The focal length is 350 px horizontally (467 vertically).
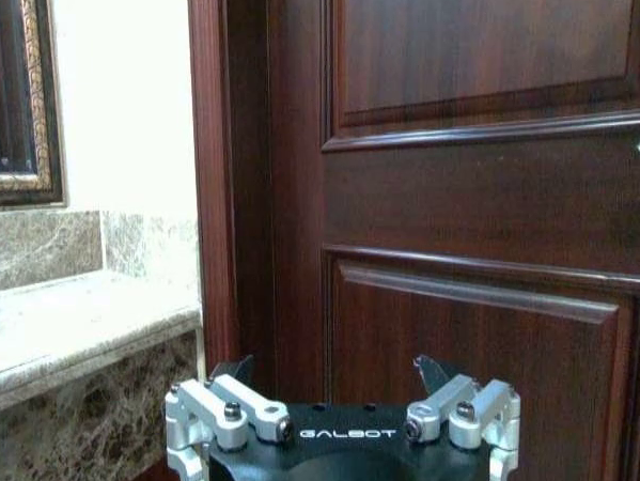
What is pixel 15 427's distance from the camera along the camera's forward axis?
44.1 cm

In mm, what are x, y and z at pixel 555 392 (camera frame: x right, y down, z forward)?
(298, 144, 437)

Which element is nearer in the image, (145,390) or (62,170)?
(145,390)

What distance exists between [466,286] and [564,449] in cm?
18.9

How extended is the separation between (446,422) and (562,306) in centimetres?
37.8

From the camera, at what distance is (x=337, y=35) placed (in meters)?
0.569

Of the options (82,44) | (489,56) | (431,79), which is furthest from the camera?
(82,44)

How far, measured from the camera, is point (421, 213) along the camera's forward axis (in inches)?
20.27

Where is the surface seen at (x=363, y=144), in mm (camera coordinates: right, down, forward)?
(70, -114, 556)

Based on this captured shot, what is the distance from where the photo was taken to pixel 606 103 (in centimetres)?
38.9

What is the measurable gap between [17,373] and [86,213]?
0.445m

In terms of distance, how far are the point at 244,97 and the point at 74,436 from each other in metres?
0.471

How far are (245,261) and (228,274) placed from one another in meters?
0.037

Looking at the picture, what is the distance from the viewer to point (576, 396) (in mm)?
425

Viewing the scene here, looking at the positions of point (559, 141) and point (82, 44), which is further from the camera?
point (82, 44)

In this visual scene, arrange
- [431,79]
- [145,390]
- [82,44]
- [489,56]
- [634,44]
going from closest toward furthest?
1. [634,44]
2. [489,56]
3. [431,79]
4. [145,390]
5. [82,44]

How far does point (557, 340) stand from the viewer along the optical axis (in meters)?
0.431

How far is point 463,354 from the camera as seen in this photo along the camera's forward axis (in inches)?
19.59

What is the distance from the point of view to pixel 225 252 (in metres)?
0.601

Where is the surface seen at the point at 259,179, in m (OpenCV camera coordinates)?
(-0.111, -0.085, 0.644)

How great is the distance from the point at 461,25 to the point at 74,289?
780mm

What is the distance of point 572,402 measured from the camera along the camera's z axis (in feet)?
1.402

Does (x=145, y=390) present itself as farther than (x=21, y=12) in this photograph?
No
